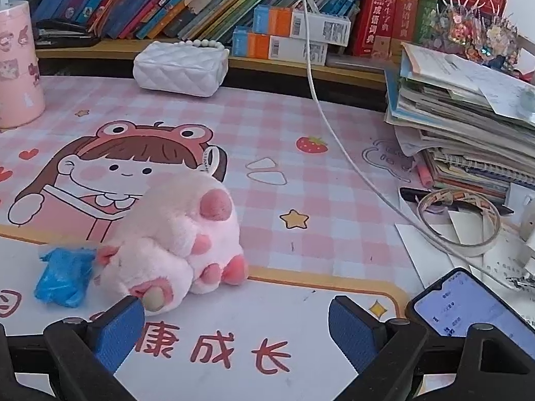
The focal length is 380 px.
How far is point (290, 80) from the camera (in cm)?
56.9
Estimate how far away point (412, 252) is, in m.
0.31
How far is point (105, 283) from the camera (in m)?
0.23
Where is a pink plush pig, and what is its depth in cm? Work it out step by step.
Location: (176, 245)
Edges: (95, 270), (237, 215)
Apparent span = sqrt((237 - 95)^2 + (270 - 215)^2) = 152 px
Physical span: about 9.9 cm
Distance = focal length * physical span / apparent span = 380 * 9.9 / 152 = 24.8 cm
